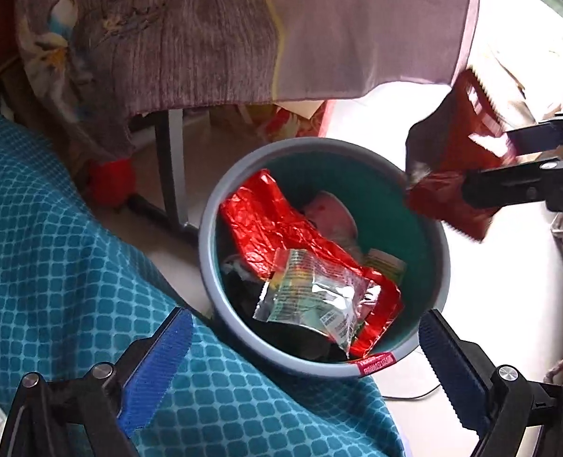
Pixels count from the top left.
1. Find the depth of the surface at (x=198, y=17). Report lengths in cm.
about 32.4 cm
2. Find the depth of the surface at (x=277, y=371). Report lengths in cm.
about 20.3 cm
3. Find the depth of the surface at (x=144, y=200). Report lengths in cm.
about 70.0 cm
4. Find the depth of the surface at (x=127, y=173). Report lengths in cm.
about 65.4 cm
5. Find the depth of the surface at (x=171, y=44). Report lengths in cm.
about 31.0 cm
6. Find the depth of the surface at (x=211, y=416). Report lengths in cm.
about 13.2 cm
